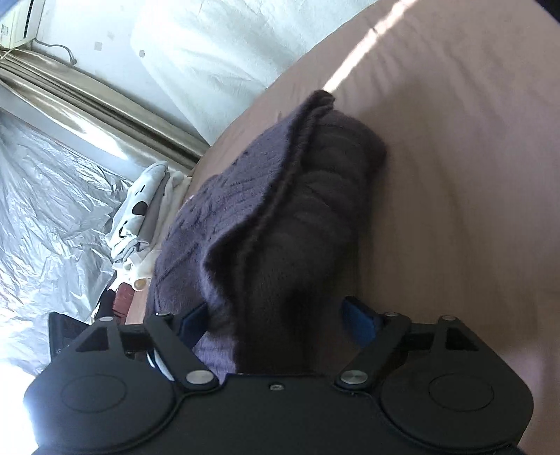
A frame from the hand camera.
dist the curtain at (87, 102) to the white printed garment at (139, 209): 108 centimetres
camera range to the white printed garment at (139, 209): 59 centimetres
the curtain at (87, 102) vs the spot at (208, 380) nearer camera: the spot at (208, 380)
